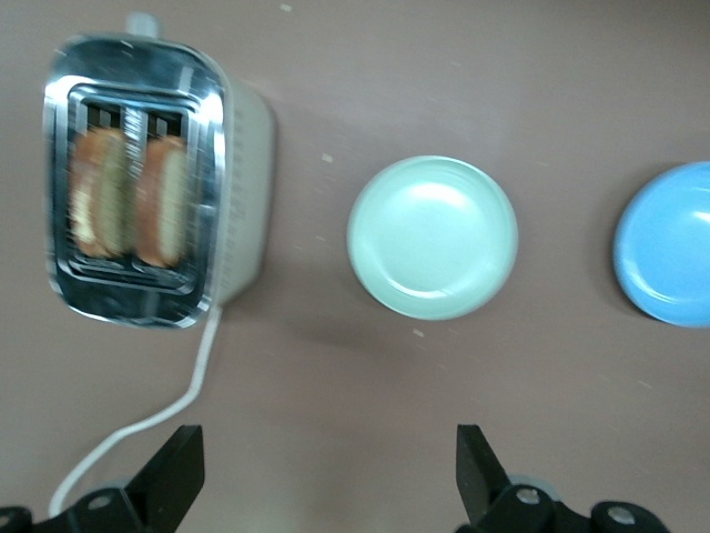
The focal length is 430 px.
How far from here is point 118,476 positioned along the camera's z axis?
2.072 ft

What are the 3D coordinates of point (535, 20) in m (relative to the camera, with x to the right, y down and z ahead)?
(0.205, -0.291, 0.495)

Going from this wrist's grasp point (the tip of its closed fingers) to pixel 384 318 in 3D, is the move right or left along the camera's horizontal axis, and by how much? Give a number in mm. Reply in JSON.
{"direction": "right", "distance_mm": 44}

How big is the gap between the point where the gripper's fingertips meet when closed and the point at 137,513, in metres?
0.074

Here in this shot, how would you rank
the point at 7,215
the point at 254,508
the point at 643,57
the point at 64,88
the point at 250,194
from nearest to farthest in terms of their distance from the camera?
1. the point at 64,88
2. the point at 250,194
3. the point at 643,57
4. the point at 7,215
5. the point at 254,508

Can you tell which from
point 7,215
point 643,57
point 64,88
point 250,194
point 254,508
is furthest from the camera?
point 254,508

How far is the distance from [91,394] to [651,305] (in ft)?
2.504

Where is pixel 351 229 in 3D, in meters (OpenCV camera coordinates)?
(-0.009, -0.051, 0.526)

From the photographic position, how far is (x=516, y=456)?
60.1cm

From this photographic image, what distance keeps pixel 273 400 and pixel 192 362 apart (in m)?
0.123

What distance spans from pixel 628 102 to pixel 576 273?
212 millimetres

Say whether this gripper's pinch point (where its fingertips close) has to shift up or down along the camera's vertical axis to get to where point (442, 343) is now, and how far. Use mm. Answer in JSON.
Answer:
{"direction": "down", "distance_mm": 34}

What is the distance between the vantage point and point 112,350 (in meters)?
0.593

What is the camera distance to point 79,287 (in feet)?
1.262

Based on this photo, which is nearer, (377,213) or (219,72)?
(219,72)

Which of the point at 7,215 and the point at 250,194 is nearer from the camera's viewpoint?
the point at 250,194

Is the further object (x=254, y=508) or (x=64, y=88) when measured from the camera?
(x=254, y=508)

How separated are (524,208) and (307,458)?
452mm

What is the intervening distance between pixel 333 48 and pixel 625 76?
34.6 centimetres

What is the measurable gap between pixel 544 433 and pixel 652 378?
0.529ft

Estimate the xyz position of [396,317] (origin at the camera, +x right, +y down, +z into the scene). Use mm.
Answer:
(50, 60, 568)

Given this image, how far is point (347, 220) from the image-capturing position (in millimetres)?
546

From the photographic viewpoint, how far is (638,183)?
523 millimetres

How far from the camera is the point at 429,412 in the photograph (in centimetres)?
59.2

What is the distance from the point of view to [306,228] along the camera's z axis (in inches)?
21.64

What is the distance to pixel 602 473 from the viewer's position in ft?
1.971

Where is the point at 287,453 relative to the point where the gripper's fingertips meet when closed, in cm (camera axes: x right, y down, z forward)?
(-9.1, 19.9, 44.9)
